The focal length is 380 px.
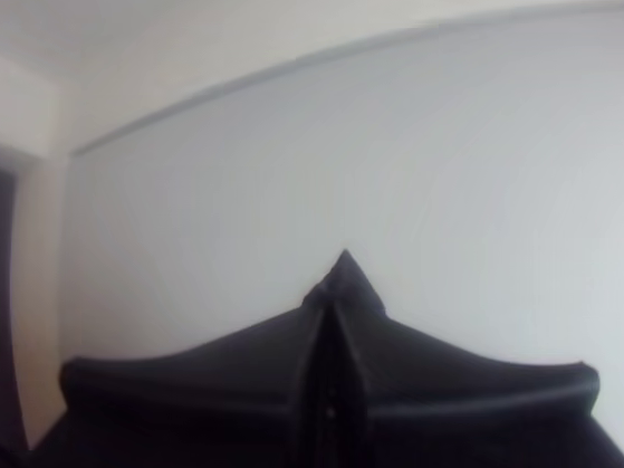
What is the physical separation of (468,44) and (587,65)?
265mm

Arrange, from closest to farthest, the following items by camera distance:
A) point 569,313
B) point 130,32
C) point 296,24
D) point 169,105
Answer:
point 569,313 < point 296,24 < point 169,105 < point 130,32

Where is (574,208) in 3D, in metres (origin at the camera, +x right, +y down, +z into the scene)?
(0.471, -0.039, 0.574)

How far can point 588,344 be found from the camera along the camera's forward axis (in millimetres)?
536

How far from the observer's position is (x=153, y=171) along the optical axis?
38.83 inches

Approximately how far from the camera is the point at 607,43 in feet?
1.815

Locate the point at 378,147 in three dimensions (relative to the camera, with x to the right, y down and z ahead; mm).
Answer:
(132, -170, 739)

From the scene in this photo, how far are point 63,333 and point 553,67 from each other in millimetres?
1611

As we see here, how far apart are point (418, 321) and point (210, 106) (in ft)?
2.354

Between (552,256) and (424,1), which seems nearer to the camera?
(552,256)

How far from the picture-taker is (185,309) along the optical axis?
0.884m

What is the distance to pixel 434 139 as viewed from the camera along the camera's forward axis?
2.281ft

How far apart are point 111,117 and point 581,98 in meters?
1.314

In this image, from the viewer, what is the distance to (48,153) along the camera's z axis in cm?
129.4

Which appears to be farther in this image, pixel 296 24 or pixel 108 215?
pixel 108 215

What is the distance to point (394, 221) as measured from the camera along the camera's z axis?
27.97 inches

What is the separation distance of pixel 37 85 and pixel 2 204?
1.993 feet

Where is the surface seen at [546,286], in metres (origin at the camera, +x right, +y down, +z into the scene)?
(0.412, 0.100, 0.584)

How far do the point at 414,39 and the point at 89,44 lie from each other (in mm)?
1201

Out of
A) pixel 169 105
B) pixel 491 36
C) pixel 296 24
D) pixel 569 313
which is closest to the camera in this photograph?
pixel 569 313

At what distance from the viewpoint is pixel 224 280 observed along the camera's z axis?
847 mm

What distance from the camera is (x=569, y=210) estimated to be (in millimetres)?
577
